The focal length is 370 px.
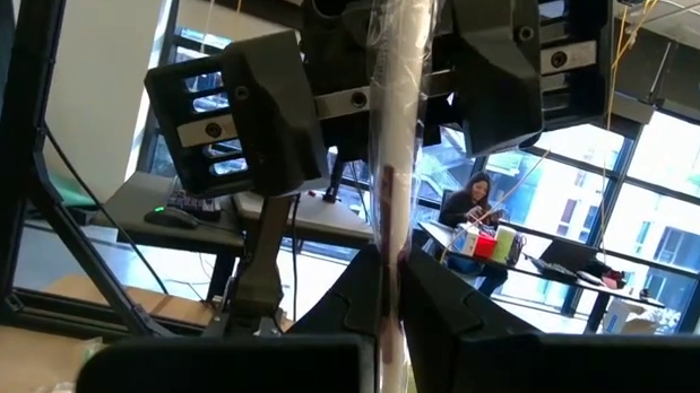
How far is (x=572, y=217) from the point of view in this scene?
380.7 cm

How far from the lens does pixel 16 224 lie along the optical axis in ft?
1.715

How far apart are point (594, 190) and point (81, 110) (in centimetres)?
491.2

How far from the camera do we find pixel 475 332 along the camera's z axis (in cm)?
5.7

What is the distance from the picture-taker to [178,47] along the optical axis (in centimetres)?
321.8

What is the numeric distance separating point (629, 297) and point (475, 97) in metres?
2.934

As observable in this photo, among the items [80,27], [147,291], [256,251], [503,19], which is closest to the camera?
[503,19]

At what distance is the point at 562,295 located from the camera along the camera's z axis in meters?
3.808

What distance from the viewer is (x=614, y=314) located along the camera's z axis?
141.83 inches

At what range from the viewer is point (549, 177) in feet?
12.230

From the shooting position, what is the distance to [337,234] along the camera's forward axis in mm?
1113

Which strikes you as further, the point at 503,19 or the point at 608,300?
the point at 608,300

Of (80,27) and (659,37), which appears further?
(659,37)

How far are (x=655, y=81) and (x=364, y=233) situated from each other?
407.7 cm

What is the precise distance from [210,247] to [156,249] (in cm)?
15.7

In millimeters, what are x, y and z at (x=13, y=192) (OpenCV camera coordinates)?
(-465, -6, 511)

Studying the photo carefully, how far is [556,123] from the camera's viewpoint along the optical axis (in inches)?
6.25

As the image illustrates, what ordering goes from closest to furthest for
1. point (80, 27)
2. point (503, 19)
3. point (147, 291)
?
point (503, 19), point (147, 291), point (80, 27)

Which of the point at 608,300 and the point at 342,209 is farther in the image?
the point at 608,300

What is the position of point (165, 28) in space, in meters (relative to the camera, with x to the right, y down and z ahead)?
(-1.597, -1.456, 3.169)

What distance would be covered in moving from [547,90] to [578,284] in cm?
261.9

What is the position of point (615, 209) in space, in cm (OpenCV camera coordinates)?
(283.7, 13.9, 380.6)

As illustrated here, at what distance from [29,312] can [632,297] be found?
9.871ft
